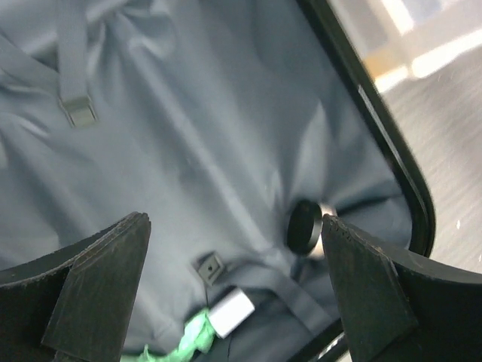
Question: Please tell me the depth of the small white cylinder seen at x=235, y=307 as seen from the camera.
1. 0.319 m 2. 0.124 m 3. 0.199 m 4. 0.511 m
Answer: 1

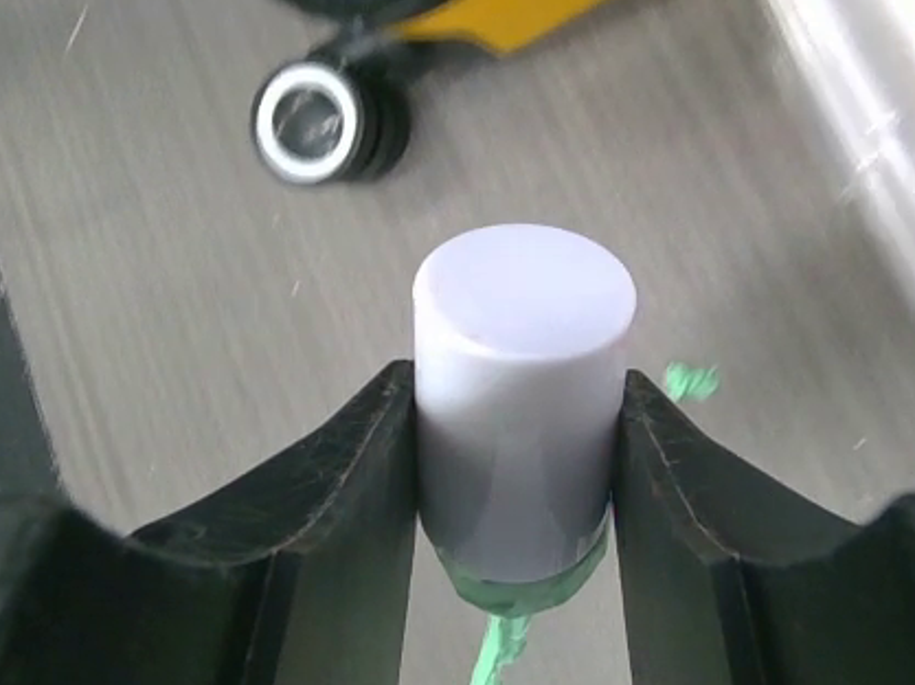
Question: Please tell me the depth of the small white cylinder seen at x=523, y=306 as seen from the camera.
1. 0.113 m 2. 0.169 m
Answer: 1

